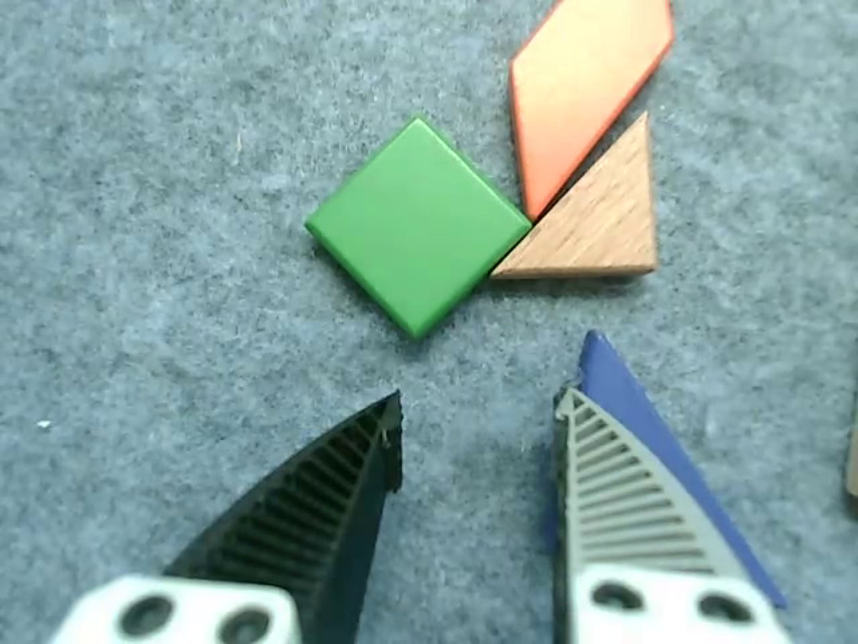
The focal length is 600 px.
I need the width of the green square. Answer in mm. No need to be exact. 34
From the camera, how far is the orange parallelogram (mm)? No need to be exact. 130
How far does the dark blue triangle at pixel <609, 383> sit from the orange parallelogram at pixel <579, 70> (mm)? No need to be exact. 66
